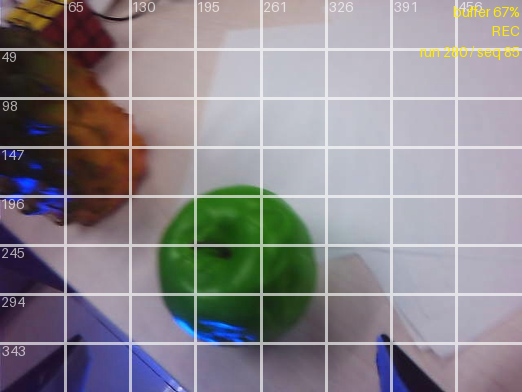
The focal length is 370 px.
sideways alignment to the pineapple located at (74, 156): left by 10 cm
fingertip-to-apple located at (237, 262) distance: 7 cm
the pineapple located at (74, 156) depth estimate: 22 cm
